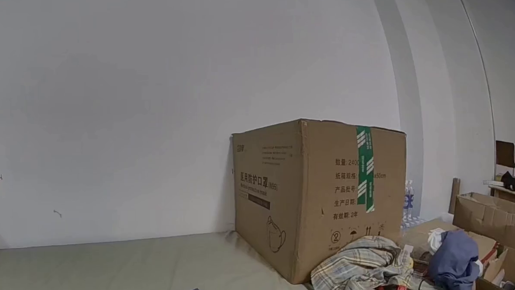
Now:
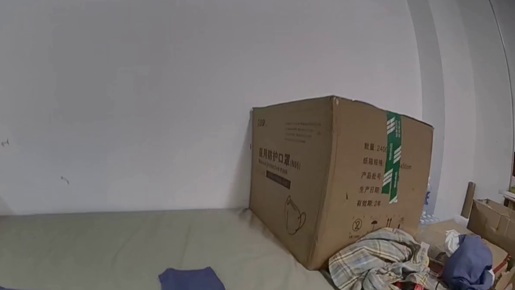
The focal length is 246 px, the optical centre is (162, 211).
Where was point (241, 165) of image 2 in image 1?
[225, 189]
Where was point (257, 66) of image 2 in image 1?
[234, 94]
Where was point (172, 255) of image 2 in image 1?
[161, 280]
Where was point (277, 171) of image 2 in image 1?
[257, 194]
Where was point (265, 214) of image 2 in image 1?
[250, 235]
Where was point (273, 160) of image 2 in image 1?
[253, 183]
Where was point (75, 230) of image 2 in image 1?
[69, 261]
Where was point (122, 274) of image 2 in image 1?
out of view
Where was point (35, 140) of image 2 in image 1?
[27, 175]
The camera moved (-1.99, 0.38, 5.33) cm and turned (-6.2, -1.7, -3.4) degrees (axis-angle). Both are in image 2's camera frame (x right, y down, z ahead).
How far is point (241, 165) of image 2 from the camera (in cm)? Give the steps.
In image 1: (225, 189)
Lens distortion: small
With the camera's turn undone = (225, 189) rotated by (6.2, 1.7, 3.4) degrees = (236, 166)
Disparity in x = 236 - 241 = -5 px, too small to triangulate
Estimated depth: about 114.3 cm
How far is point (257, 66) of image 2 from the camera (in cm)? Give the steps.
In image 1: (234, 94)
Lens distortion: too large to triangulate
Estimated depth: about 98.0 cm
